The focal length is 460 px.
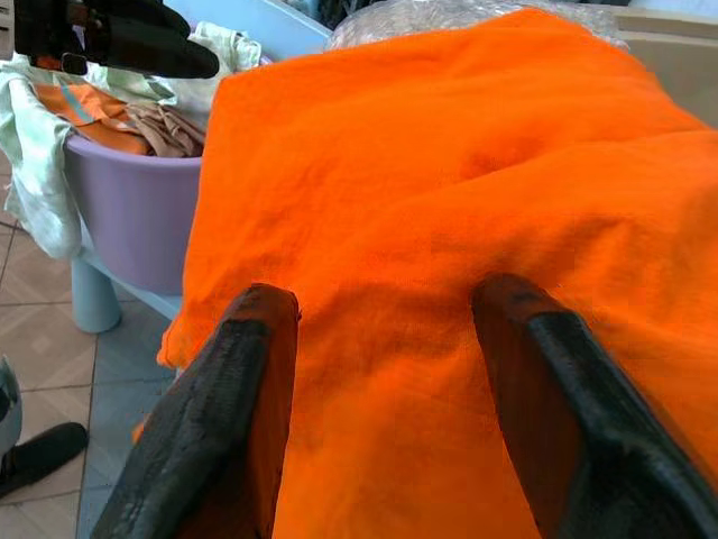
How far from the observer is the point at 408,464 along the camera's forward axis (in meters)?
0.105

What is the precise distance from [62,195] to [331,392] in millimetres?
572

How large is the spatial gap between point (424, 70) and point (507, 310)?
9.7 centimetres

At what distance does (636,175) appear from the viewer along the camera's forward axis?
0.335 ft

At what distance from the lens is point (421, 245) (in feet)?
0.341

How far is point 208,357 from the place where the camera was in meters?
0.068

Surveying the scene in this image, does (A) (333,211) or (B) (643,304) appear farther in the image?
(A) (333,211)

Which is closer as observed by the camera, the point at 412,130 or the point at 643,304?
the point at 643,304

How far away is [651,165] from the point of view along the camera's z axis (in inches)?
4.10

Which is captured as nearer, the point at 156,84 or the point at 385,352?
the point at 385,352

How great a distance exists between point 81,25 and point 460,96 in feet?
0.852

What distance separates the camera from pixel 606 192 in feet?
0.326

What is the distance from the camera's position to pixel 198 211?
0.149m

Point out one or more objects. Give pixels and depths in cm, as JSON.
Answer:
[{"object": "orange fabric", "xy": [448, 191], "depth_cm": 10.7}]

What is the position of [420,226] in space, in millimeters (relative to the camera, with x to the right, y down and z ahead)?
(14, -8, 105)

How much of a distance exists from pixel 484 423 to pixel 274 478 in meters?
0.050

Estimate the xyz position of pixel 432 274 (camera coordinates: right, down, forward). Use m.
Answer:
(0.017, 0.003, 0.105)

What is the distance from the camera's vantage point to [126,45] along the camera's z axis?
0.936 ft
